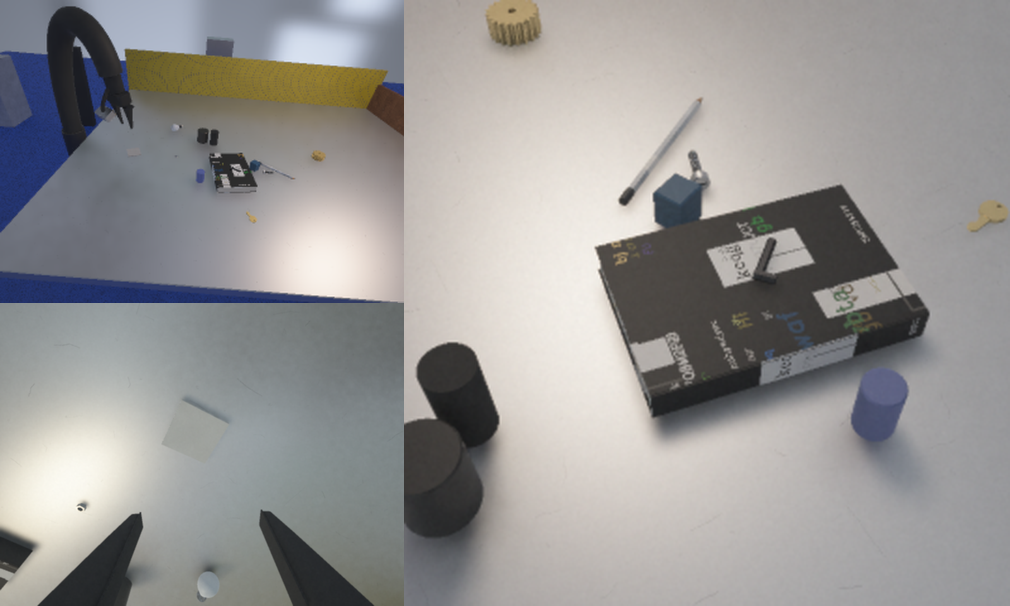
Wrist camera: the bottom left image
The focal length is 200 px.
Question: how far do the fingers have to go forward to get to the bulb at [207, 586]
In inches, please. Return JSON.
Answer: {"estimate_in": 5.0}

